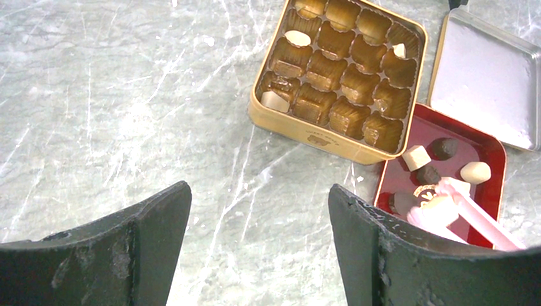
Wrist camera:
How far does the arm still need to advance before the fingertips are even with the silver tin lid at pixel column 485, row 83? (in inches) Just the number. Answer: 10.6
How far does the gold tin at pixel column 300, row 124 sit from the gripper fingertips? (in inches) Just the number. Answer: 6.4
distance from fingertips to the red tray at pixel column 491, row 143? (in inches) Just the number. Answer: 15.4
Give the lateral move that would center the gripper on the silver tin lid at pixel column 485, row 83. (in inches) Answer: right 13.1
